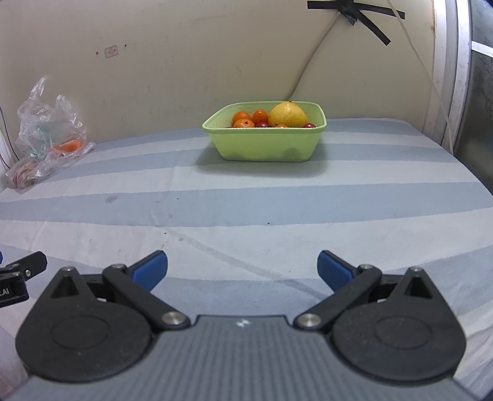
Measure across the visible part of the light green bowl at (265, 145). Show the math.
True size ≈ 15.7 cm
Edge pixels: (204, 130), (322, 131)
Apparent size = √((322 − 204)² + (131 − 130)²) = 118 px
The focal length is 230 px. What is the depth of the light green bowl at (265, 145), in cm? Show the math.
Depth = focal length × true size ÷ apparent size = 230 × 15.7 ÷ 118 = 30.6 cm
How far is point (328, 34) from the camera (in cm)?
36.1
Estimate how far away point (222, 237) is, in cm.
22.1
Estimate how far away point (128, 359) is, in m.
0.04
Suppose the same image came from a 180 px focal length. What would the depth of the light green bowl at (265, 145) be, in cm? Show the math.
Depth = focal length × true size ÷ apparent size = 180 × 15.7 ÷ 118 = 23.9 cm
